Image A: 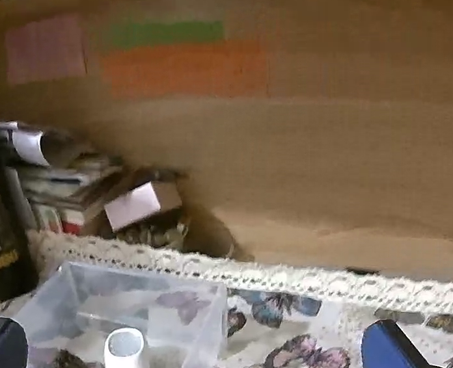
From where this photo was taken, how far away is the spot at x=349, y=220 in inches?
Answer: 18.6
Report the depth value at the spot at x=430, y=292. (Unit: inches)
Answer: 15.0
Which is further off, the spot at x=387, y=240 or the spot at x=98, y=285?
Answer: spot at x=387, y=240
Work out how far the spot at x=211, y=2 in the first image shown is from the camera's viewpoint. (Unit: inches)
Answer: 16.6
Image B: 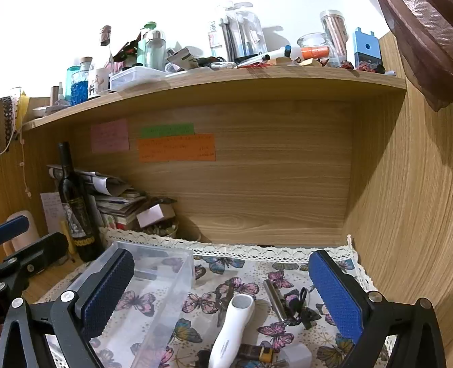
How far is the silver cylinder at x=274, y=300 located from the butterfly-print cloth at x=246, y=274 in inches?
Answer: 3.7
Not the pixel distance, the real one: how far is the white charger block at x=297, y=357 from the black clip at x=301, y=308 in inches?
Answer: 4.5
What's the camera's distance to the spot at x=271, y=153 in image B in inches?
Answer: 17.8
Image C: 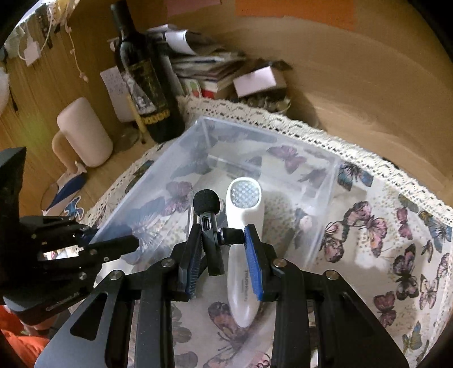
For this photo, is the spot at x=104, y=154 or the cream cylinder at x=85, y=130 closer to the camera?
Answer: cream cylinder at x=85, y=130
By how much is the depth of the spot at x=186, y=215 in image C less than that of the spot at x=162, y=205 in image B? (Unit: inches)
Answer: 10.8
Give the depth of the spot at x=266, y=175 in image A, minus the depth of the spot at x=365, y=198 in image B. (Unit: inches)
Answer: 5.8
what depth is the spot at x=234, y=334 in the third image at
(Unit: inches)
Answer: 4.9
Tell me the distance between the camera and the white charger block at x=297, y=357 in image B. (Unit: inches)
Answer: 6.8
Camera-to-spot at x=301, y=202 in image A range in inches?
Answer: 19.1
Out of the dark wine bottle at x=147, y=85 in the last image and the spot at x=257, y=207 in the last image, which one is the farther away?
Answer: dark wine bottle at x=147, y=85 in the last image
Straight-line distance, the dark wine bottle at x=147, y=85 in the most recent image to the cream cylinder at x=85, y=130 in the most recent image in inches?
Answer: 6.4
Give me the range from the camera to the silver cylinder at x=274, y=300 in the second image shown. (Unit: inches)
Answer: 11.7
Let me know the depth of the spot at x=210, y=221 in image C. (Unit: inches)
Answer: 4.6
